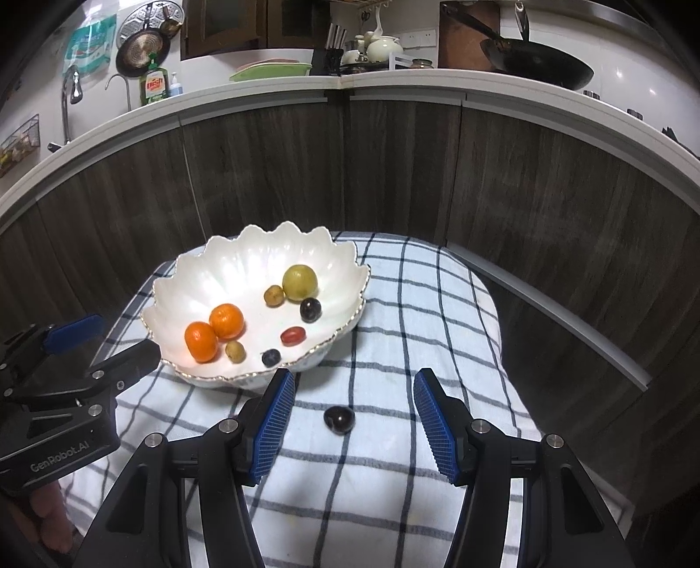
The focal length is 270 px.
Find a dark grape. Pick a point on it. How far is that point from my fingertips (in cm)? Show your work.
Where the fingertips would meet: at (356, 375), depth ≈ 12.9 cm
Dark grape: at (338, 420), depth ≈ 21.5 cm
Forward = object depth − fingertip depth = 21.5 − 12.9 = 8.6 cm
Right of the fingertips ≈ -1.5 cm
Down from the fingertips ≈ 6.5 cm
Distance = √(forward² + right² + down²) = √(8.6² + (-1.5)² + 6.5²) = 10.9 cm
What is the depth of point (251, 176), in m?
0.587
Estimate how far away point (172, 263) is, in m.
0.439
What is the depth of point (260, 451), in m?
0.072
